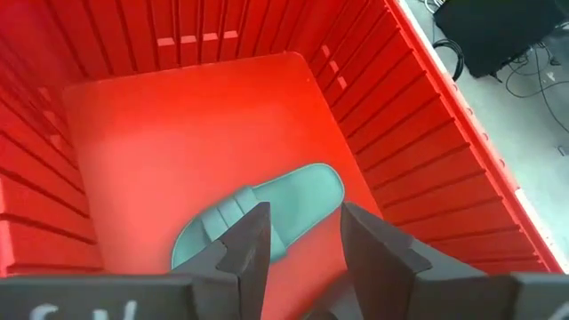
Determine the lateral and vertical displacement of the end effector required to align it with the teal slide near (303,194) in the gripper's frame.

Shift 1.9 cm right and 13.0 cm down.

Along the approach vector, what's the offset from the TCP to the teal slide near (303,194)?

Estimated 27.0 cm.

